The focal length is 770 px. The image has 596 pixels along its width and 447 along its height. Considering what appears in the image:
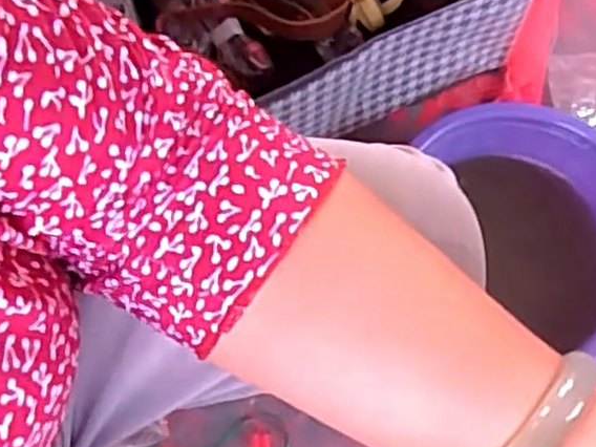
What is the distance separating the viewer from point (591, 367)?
0.291 m

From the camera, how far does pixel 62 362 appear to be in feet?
1.024

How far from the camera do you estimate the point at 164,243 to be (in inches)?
11.92

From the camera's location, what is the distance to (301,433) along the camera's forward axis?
0.806m

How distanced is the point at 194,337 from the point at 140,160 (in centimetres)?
7.8

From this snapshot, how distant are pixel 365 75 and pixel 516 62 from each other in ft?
0.835

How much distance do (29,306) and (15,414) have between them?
38mm

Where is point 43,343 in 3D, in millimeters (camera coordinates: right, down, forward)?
(-97, 45, 297)

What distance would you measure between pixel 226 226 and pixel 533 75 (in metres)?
0.741

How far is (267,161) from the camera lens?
307 mm

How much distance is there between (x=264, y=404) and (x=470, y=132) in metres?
0.361

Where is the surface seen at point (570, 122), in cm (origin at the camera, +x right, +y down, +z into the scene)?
(28.4, -10.7, 79.6)

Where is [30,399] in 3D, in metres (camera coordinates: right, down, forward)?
(-0.099, 0.064, 0.290)

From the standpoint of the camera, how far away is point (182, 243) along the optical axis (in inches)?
11.91

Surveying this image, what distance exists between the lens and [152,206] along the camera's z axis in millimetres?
301

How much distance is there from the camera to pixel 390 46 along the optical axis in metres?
0.767

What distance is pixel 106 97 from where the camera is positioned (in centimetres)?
27.2
